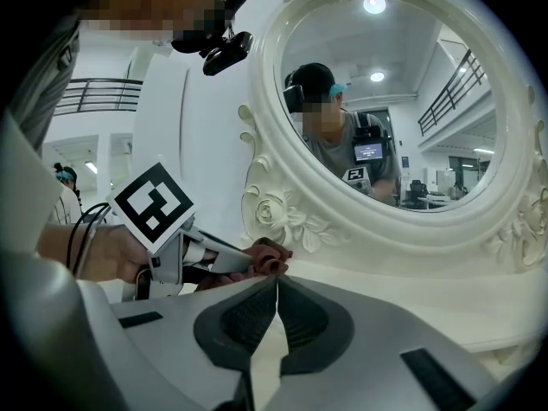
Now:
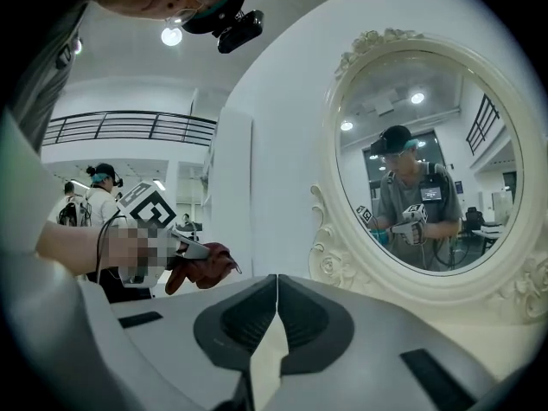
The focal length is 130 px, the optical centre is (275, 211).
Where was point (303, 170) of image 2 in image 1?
[235, 101]
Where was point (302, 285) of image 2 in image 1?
on the gripper
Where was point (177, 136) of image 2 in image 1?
[110, 104]
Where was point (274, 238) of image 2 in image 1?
[207, 197]
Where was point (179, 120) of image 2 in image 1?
[113, 85]
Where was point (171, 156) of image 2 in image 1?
[101, 129]
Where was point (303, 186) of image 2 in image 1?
[235, 120]
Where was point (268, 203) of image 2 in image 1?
[198, 155]
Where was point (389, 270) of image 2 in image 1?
[359, 204]
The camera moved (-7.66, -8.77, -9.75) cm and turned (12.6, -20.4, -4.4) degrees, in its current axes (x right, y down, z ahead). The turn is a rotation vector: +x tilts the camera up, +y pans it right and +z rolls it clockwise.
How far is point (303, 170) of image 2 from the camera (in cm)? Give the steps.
In image 1: (235, 101)
Lens distortion: too large to triangulate
Depth ~ 47.8 cm
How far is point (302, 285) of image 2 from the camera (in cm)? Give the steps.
In image 1: it moves with the camera, so can't triangulate
Depth ~ 8.8 cm
